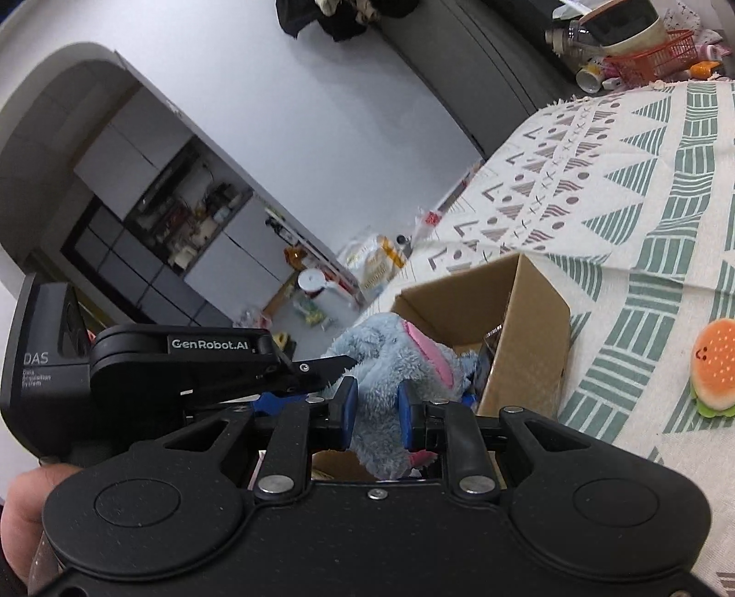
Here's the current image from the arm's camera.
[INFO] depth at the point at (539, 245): 364 millimeters
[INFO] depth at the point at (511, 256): 242 millimeters
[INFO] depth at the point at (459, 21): 938 millimeters
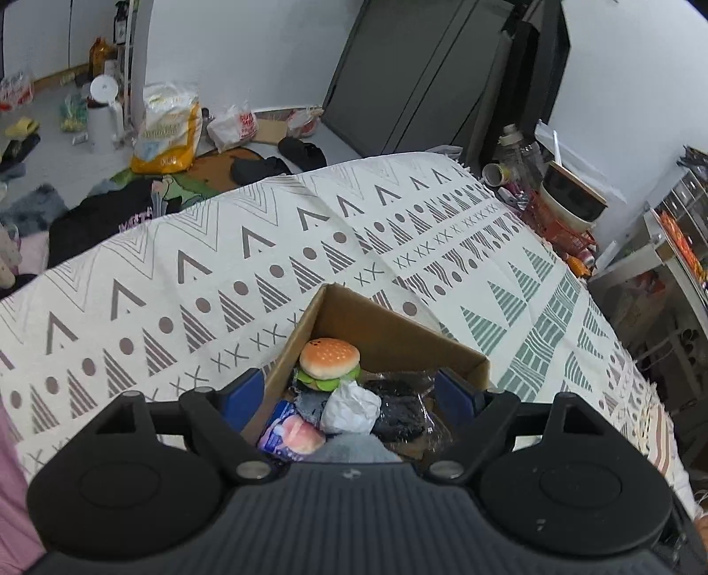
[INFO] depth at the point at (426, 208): 505 millimeters
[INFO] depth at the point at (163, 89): 784 millimeters
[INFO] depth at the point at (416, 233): 474 millimeters
